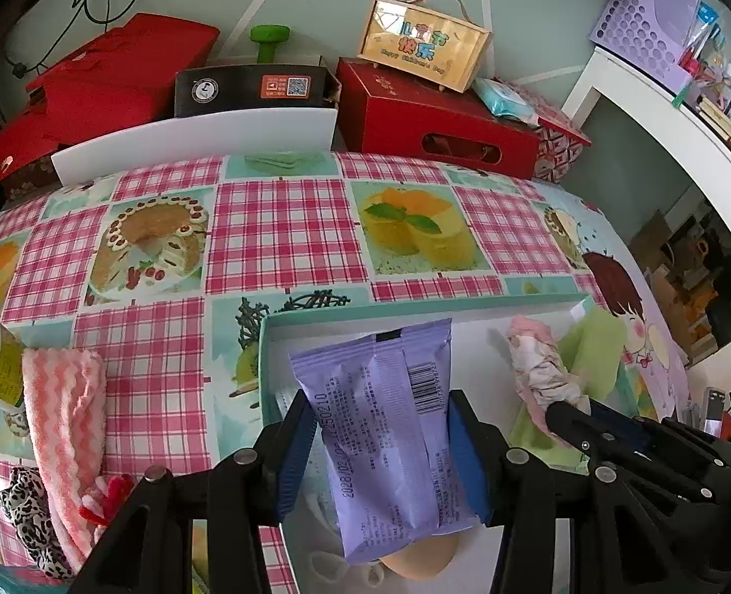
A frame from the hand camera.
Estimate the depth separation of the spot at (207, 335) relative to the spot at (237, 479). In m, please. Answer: About 0.118 meters.
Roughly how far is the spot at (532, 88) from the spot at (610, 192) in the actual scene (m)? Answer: About 0.647 meters.
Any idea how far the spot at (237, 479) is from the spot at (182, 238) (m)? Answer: About 0.214 meters.
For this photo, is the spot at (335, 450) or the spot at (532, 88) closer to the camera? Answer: The spot at (335, 450).
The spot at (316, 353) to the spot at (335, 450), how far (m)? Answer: About 0.036 meters.
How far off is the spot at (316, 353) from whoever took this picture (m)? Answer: About 0.108 meters.
